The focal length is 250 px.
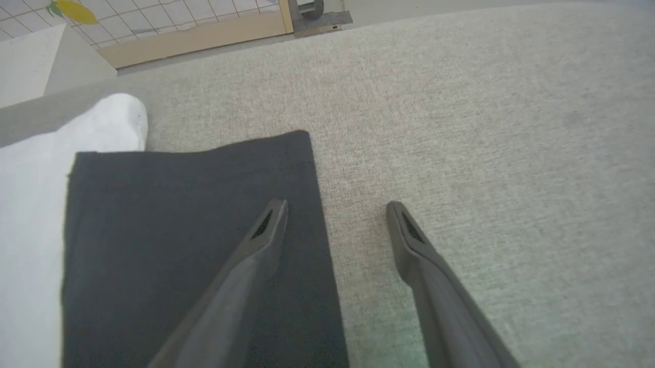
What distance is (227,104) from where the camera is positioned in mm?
160

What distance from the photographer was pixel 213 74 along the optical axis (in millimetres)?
168

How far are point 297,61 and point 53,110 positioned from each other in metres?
0.177

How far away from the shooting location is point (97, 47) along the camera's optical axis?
0.555m

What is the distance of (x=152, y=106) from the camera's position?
0.532 feet

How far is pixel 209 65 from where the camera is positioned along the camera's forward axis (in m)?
0.171

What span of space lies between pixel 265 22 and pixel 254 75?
1.702ft

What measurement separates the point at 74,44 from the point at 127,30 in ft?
0.361

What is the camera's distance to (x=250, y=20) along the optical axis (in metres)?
0.568

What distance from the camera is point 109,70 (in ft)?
1.960

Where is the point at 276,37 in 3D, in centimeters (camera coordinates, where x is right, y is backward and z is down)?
(-12.9, -62.1, -36.4)

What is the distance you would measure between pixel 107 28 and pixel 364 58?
669mm

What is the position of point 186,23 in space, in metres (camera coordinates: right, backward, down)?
(-0.318, -0.549, -0.357)

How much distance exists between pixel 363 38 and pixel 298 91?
0.208 ft

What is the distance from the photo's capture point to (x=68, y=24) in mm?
492

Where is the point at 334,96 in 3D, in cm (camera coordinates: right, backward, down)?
(0.4, -15.8, -5.5)

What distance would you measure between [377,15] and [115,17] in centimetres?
59.0

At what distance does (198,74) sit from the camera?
0.553 feet
